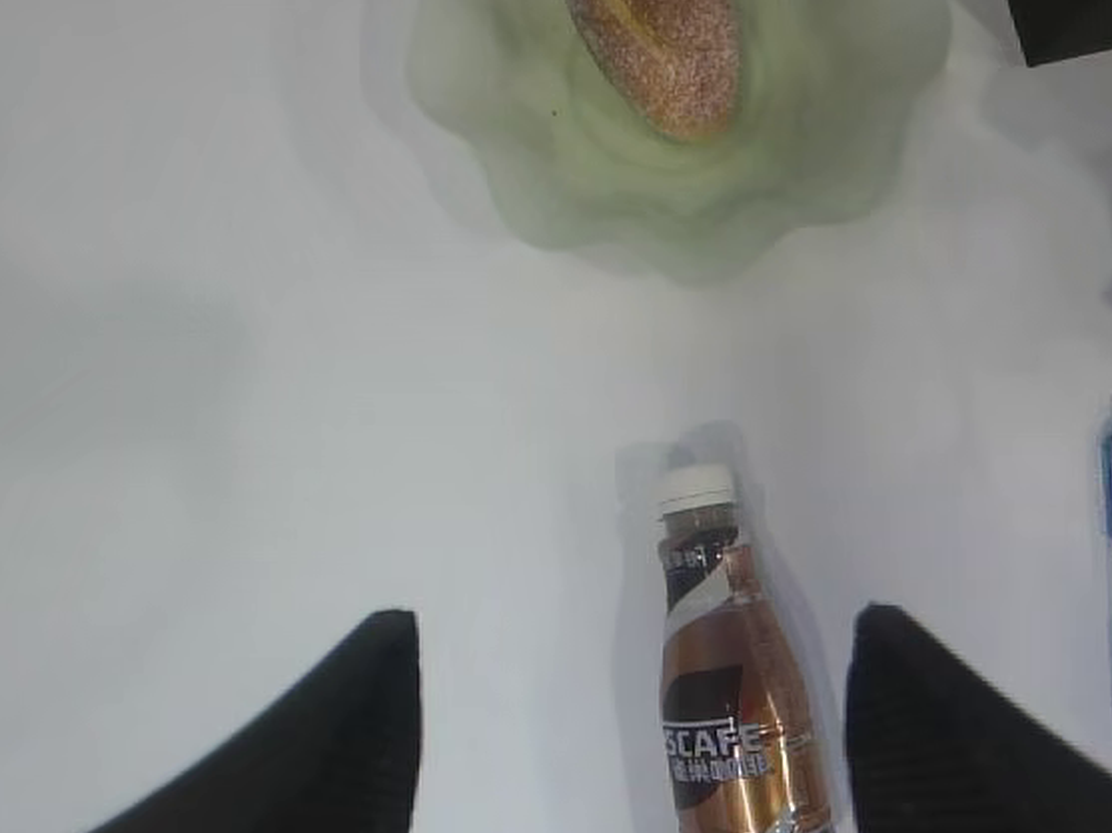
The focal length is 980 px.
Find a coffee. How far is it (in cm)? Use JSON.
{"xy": [747, 770], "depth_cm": 35.6}
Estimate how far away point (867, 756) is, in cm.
11.1
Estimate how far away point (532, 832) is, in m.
0.408
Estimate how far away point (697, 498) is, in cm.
38.9
